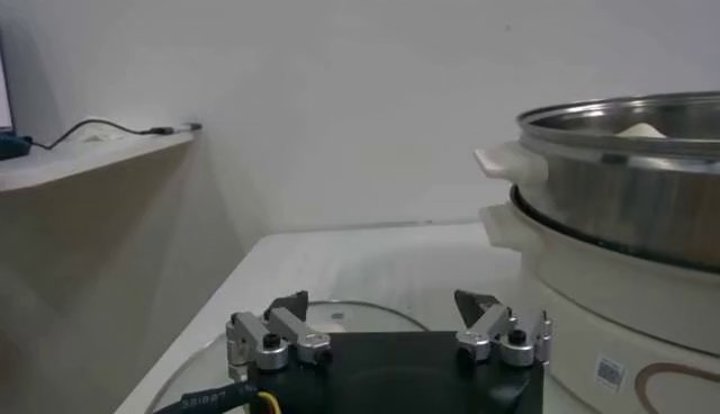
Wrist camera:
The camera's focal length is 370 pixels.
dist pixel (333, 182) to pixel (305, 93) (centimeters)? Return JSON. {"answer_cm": 17}
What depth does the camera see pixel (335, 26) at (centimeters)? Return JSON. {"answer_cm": 62}
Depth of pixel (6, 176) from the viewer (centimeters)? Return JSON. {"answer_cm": 41}
